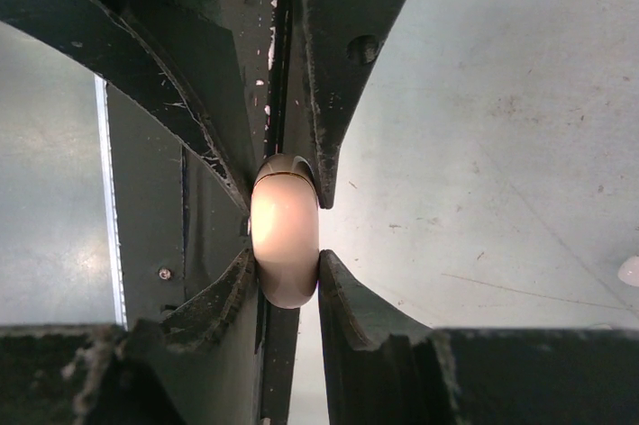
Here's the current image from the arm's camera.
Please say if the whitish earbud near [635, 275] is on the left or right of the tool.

Right

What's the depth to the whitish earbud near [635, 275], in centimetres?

22.4 centimetres

